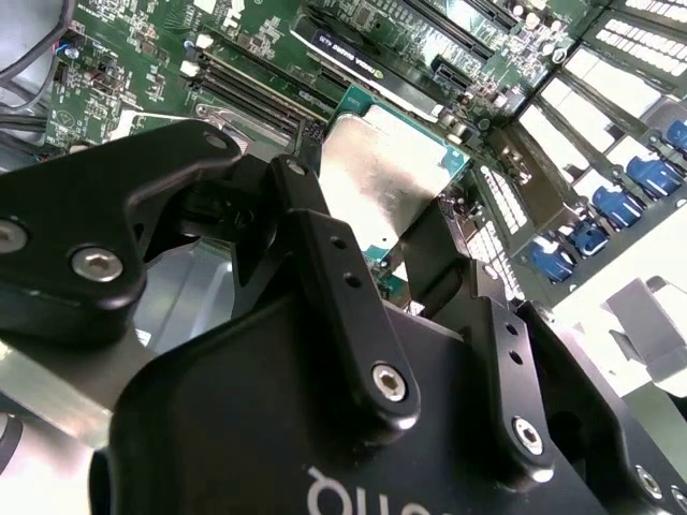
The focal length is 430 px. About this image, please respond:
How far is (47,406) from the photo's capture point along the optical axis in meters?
0.063

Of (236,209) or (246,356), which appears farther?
(236,209)

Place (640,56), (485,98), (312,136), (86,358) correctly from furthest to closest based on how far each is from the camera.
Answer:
1. (485,98)
2. (640,56)
3. (312,136)
4. (86,358)

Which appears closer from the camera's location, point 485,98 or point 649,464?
point 649,464

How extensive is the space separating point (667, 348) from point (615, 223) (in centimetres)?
14.5

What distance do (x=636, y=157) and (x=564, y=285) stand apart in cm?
6.8

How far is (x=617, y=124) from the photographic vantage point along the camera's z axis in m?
0.209

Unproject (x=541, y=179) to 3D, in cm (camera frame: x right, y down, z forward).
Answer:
(11.4, -4.3, 24.0)

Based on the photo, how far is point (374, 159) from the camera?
0.469 feet

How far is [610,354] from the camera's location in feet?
1.577

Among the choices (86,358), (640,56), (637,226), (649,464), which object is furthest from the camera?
(640,56)

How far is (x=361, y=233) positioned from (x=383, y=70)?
0.101m

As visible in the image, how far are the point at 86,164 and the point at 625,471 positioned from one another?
0.121 m

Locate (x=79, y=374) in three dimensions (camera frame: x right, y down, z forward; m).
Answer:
(-0.038, 0.017, 0.061)

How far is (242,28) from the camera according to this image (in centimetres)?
26.6

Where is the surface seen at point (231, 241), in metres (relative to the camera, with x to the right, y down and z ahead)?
(-0.029, -0.004, 0.112)

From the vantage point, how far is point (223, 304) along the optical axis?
0.352 metres

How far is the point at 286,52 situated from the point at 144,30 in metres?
0.091

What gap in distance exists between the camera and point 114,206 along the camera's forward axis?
0.242ft

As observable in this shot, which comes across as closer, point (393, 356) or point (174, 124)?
point (393, 356)

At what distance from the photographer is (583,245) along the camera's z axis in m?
0.215

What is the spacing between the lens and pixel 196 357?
6.4 centimetres

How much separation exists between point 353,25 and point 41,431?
0.488 m
